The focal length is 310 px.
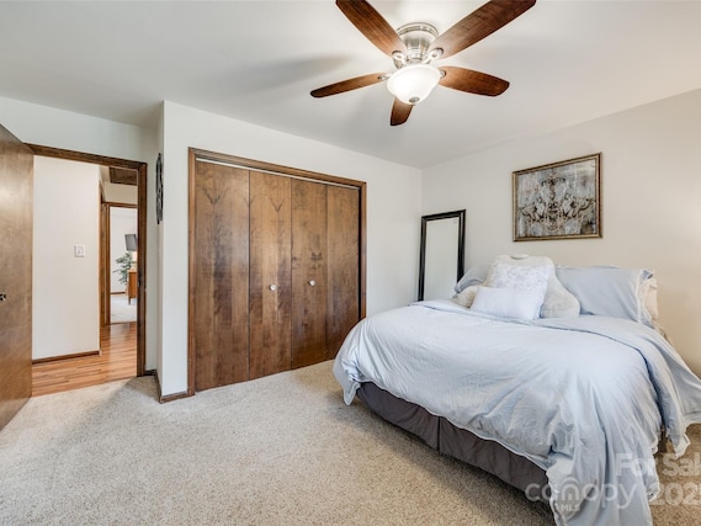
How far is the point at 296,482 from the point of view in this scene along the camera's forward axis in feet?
5.19

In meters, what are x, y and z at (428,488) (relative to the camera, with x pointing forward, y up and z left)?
(1.55, -1.11, -0.38)

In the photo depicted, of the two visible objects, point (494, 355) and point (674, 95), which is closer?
point (494, 355)

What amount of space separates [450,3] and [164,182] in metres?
2.26

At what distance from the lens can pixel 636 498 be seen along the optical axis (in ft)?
3.57

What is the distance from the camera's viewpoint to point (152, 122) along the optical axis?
2878 millimetres

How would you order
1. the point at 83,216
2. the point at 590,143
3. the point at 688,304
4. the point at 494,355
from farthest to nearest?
the point at 83,216 > the point at 590,143 > the point at 688,304 > the point at 494,355

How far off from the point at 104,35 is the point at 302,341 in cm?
272

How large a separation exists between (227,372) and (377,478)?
1.70 m

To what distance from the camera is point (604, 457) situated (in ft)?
3.72

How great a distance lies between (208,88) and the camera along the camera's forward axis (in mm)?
2276

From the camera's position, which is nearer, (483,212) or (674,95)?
(674,95)

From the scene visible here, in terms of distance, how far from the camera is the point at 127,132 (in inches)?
115

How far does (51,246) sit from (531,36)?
470 centimetres

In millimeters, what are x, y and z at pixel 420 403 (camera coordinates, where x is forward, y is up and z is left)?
(1757, -785, -391)

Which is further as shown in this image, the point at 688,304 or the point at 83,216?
the point at 83,216

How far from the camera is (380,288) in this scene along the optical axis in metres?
3.90

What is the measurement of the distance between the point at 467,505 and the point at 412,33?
7.66 feet

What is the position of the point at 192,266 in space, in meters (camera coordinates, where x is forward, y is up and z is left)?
(2.55, -0.03, 1.29)

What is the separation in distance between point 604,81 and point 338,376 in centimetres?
278

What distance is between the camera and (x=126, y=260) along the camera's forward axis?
7.62 m

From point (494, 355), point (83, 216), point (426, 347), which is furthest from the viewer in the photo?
point (83, 216)

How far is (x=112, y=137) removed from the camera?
2841mm
